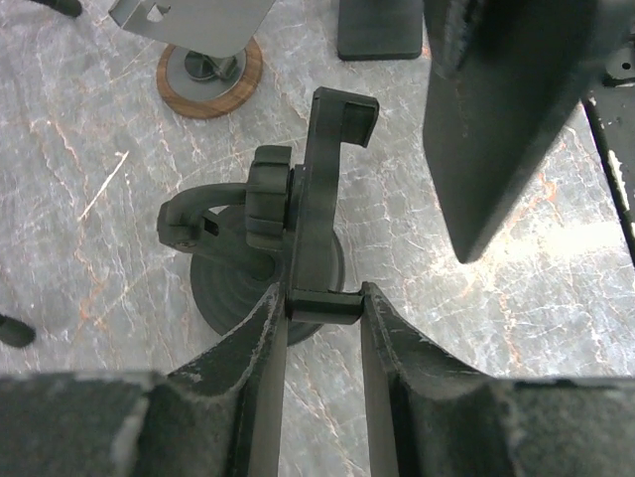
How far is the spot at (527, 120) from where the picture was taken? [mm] 95
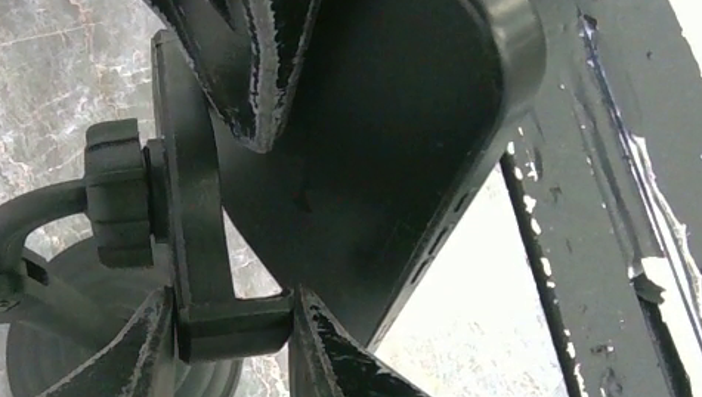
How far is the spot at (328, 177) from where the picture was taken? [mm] 121
